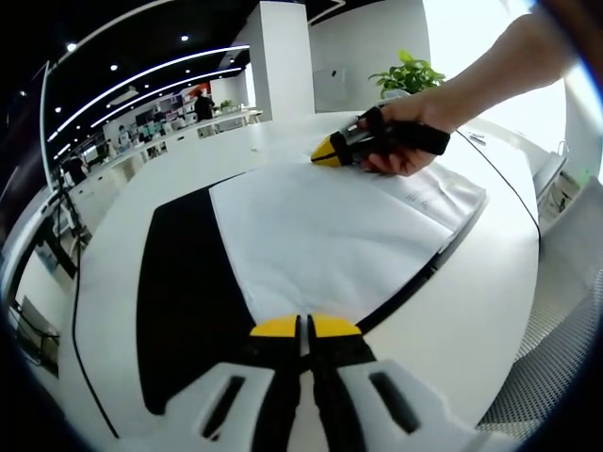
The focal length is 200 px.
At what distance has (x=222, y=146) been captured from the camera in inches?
22.72

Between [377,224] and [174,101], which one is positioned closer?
[377,224]

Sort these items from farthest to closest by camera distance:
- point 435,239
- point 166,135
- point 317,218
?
point 166,135 → point 317,218 → point 435,239

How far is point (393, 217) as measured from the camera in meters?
0.187

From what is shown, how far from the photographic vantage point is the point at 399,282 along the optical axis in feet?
0.432

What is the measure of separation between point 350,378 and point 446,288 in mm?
121

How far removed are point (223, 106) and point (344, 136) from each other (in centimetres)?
505.1

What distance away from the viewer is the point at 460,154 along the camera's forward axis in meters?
0.396

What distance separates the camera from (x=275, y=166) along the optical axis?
0.335m

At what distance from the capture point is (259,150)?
0.464 metres

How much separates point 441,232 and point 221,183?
12.73 inches

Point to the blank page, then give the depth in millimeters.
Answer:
[321, 235], 181 millimeters

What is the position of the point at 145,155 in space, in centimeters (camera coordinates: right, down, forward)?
(-225.4, -99.8, 202.3)

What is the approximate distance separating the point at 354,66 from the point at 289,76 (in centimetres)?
106.5

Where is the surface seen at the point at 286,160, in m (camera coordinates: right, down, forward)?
(-0.031, -0.119, 0.347)

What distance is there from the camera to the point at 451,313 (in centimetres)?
10.5

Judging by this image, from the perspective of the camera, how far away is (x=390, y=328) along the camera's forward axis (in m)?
0.109

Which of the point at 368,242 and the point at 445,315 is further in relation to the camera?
the point at 368,242
